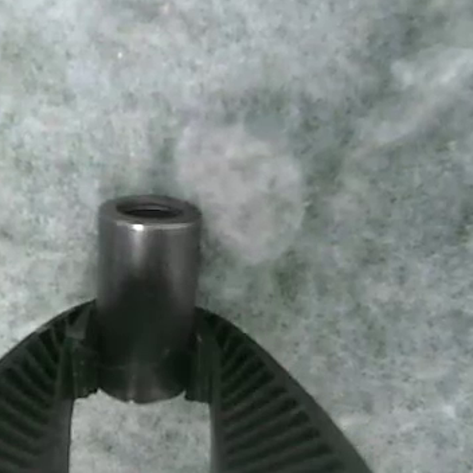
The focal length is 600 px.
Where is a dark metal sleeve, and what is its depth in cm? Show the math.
Location: (148, 233)
Opposite edges: (146, 401), (150, 195)
Span in pixels = sqrt((150 - 146)^2 + (401 - 195)^2) = 206 px
Real span: about 4.0 cm
Distance from the camera = focal length * real span / span in pixels = 600 * 4.0 / 206 = 11.7 cm
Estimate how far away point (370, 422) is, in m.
0.134
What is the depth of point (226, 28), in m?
0.122
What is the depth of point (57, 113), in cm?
12.4
